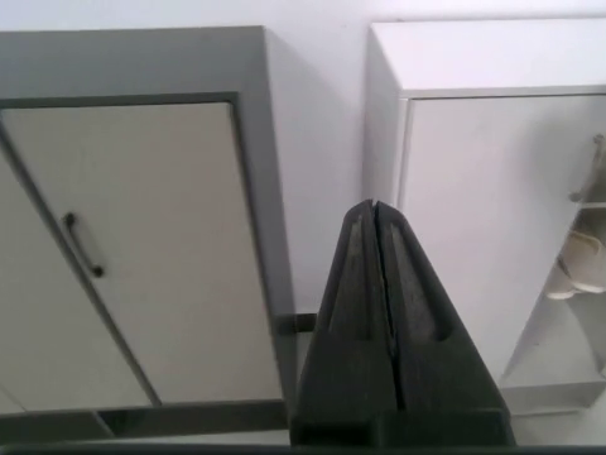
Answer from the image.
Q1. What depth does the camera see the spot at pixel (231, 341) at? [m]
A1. 0.67

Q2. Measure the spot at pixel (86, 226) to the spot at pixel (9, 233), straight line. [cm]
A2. 9

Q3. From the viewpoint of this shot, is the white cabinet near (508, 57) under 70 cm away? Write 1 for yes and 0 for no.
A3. 1

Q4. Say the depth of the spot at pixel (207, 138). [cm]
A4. 45

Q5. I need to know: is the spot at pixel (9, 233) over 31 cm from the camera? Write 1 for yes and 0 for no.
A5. 1

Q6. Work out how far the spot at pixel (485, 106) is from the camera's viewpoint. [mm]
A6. 412

